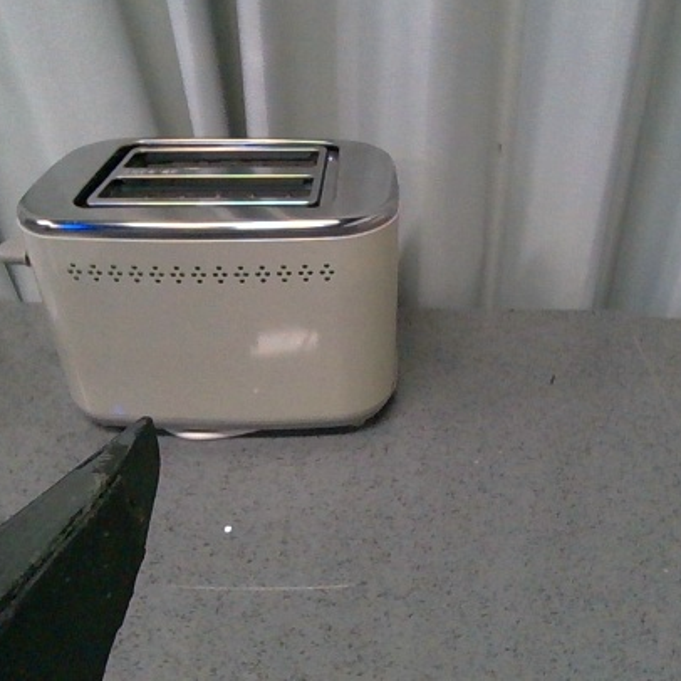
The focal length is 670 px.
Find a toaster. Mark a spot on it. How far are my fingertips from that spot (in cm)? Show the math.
Where the fingertips would meet: pixel (417, 436), depth ≈ 10.0 cm
Toaster: pixel (222, 287), depth ≈ 42.1 cm
Ahead = object depth − fingertip depth = 42.1 − 10.0 = 32.1 cm
Right of the fingertips ≈ -9.8 cm
Down from the fingertips ≈ -2.2 cm
Distance = √(ahead² + right² + down²) = √(32.1² + (-9.8)² + (-2.2)²) = 33.6 cm
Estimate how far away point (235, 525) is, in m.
0.428
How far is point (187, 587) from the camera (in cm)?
38.9
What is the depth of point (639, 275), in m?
0.660
